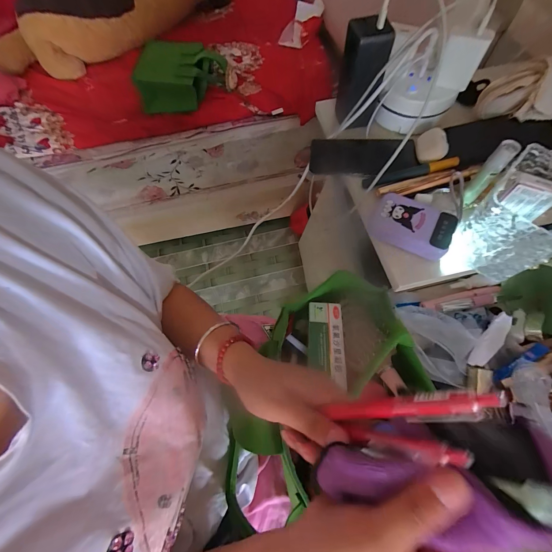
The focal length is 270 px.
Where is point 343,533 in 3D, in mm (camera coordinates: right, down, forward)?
(38, 144, 151)

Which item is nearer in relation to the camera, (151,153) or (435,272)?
(435,272)

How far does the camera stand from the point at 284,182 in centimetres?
104.8

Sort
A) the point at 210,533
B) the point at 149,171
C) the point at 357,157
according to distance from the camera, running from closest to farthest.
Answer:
1. the point at 210,533
2. the point at 357,157
3. the point at 149,171

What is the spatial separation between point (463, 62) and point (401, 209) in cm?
22.0

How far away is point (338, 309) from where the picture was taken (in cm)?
39.1

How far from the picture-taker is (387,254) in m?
0.350

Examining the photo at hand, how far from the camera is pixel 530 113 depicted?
15.26 inches

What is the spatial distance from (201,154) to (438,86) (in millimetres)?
702

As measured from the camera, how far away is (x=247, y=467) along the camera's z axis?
37.8cm

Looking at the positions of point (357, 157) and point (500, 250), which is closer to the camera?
point (500, 250)

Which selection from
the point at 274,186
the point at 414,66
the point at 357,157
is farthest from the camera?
the point at 274,186

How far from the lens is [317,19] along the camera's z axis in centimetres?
94.8

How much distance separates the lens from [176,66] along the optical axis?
2.707 feet

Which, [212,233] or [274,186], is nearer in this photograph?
[274,186]

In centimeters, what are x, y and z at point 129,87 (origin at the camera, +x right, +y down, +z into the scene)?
(-53.6, -69.0, 99.2)

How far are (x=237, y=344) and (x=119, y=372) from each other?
106mm

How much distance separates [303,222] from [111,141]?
2.343ft

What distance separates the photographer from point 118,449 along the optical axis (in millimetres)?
206

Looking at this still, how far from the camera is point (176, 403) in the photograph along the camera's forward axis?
243 mm

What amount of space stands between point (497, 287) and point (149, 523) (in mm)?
514

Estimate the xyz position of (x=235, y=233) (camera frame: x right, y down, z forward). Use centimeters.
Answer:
(-18.5, -19.1, 122.7)

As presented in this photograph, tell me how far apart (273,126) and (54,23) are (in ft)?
2.842
